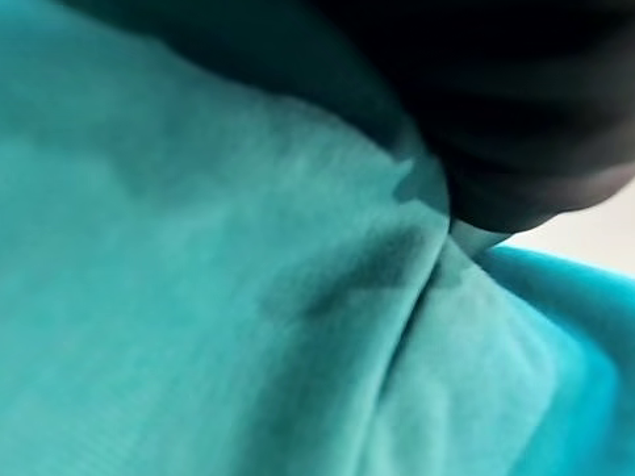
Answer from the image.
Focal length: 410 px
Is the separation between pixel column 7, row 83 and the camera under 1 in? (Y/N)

N

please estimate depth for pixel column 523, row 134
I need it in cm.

7.5 cm

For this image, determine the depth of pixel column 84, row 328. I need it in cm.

6.8 cm

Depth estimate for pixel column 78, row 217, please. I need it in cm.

7.3 cm

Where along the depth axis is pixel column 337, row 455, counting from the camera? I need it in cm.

7.6 cm

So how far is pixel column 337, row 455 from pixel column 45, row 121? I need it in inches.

3.2 in

